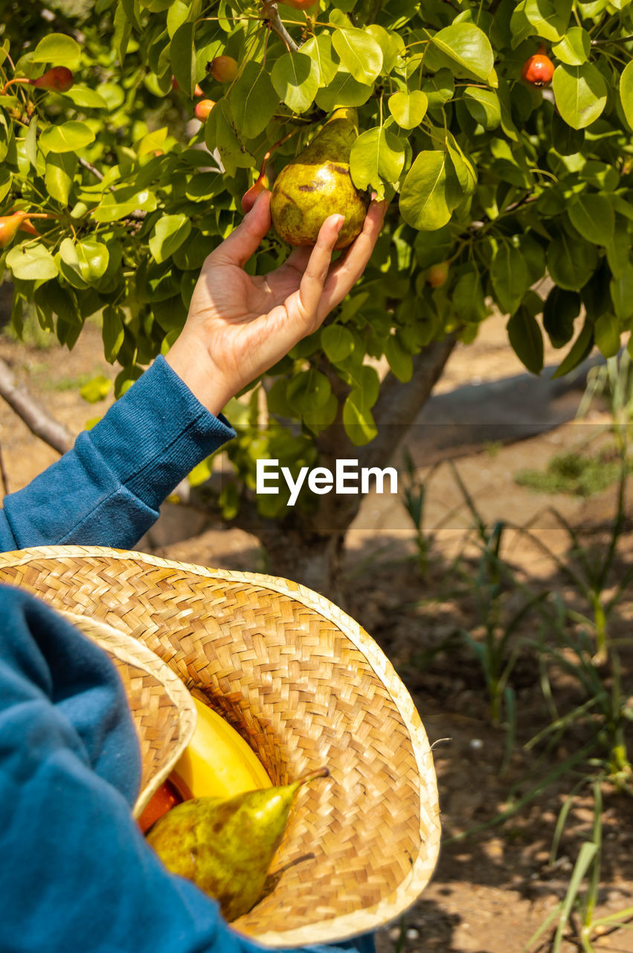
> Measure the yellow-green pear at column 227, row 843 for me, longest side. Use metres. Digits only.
0.110
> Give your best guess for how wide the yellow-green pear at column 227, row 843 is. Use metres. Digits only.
0.068
